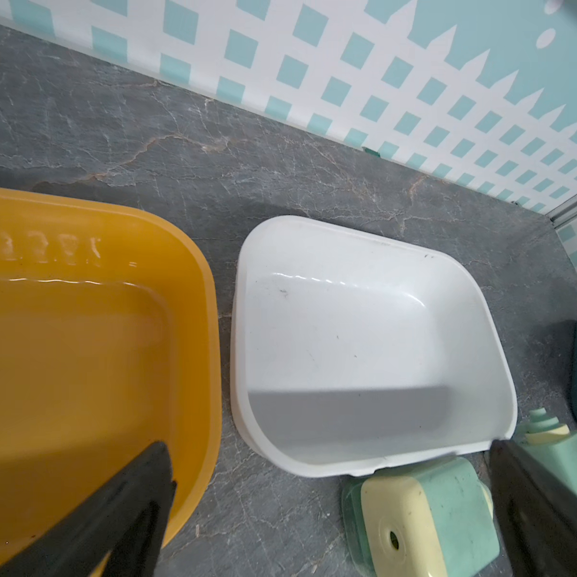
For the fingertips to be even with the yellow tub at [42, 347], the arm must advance 8.9 centimetres.
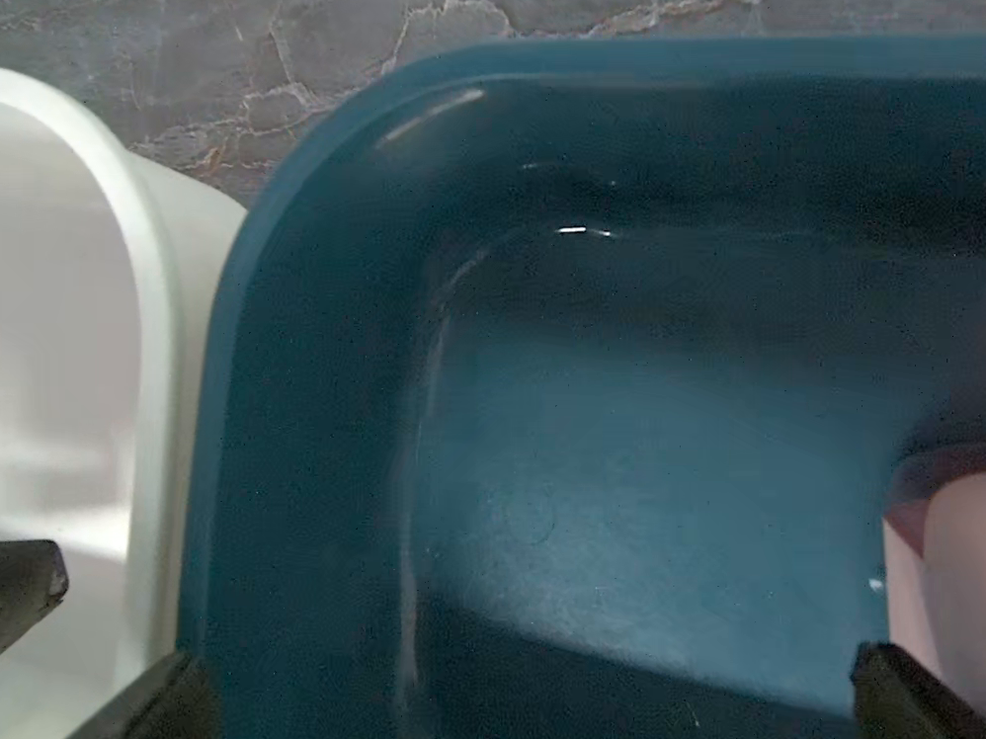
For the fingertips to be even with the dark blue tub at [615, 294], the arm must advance 8.2 centimetres.
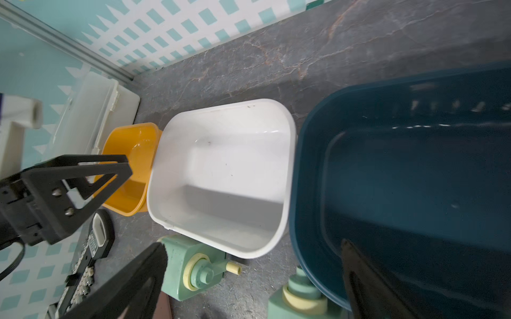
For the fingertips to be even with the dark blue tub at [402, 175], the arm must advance 8.9 centimetres.
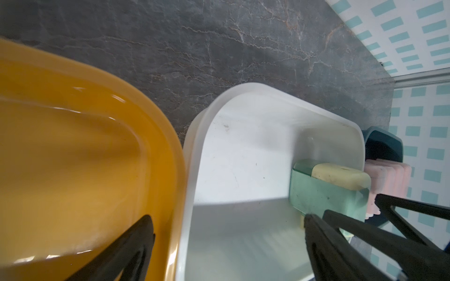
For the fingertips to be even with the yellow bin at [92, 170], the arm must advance 2.9 centimetres.
